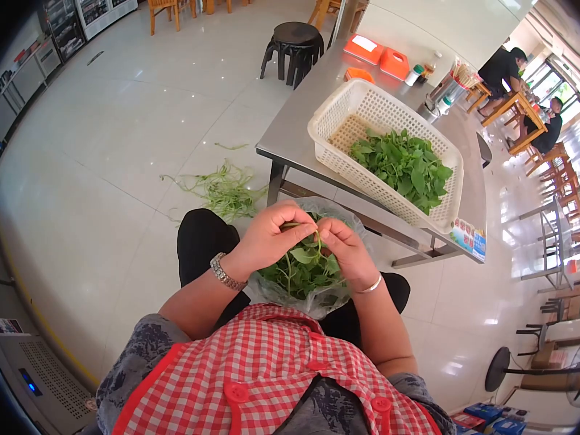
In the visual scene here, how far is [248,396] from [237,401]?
0.045 ft

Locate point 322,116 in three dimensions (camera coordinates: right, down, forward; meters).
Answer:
(0.067, -0.215, 0.436)

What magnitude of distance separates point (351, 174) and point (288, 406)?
440 mm

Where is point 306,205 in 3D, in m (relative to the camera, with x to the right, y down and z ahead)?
(0.036, -0.026, 0.499)

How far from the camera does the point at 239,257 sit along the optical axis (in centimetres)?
30.0

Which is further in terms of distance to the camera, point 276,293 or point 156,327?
point 276,293

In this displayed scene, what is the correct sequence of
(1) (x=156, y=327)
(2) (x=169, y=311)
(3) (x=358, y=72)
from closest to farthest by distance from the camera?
(1) (x=156, y=327) < (2) (x=169, y=311) < (3) (x=358, y=72)

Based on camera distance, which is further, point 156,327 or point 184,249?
point 184,249

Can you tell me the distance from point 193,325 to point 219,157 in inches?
36.86

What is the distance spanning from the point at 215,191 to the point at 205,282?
2.512 feet

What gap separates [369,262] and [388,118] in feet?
1.443

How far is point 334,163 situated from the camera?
46.8 cm

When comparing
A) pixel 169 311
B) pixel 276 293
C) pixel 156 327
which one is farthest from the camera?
pixel 276 293

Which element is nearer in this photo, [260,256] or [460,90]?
[260,256]

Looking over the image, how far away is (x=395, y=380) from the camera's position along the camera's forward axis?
231 millimetres

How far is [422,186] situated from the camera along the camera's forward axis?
45.4 centimetres

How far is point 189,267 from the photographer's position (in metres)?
0.490

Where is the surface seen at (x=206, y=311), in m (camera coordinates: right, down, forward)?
(-0.129, 0.142, 0.302)

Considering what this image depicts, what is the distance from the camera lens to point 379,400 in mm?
173

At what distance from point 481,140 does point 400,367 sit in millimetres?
1527

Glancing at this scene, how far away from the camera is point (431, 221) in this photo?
1.292 ft

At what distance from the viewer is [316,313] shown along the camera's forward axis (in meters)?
0.587

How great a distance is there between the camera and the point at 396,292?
532 mm
